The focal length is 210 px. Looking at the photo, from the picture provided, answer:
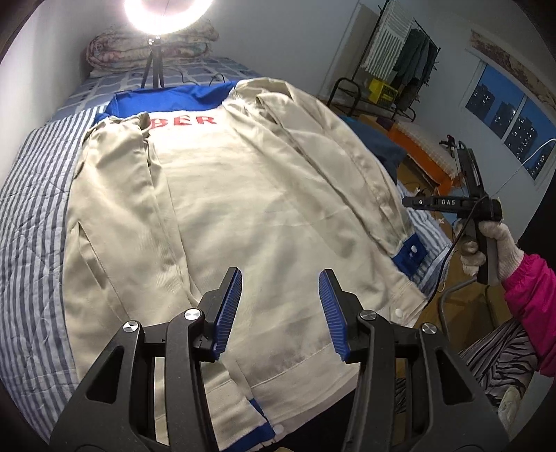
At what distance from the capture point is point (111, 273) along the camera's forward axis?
0.147m

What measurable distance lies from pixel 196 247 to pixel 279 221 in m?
0.112

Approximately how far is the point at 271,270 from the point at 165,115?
411 millimetres

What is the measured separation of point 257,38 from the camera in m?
1.264

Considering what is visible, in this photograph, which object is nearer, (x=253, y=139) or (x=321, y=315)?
(x=321, y=315)

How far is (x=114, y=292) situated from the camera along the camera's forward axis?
0.454 ft

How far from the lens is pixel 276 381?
0.492ft

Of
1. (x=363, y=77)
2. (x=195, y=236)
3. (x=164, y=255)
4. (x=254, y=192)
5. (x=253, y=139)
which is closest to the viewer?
(x=164, y=255)

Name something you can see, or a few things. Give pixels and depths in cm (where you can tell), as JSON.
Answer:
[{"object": "clothes rack", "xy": [399, 52]}, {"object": "folded floral blanket", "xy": [185, 50], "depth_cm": 78.5}, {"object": "cream jacket", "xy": [243, 194], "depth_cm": 29.2}, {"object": "night window", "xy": [504, 114]}]

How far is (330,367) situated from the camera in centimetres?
17.1

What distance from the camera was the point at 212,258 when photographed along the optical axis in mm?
216

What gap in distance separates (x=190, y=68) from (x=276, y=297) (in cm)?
112.7

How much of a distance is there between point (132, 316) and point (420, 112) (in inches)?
133.29

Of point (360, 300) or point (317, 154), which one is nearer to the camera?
point (360, 300)

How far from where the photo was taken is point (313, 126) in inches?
14.60

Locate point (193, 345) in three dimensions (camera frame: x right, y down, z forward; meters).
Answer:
(-0.030, 0.045, 0.061)

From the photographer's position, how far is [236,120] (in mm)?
405

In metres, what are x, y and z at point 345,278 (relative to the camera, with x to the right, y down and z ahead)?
(0.083, 0.074, 0.249)
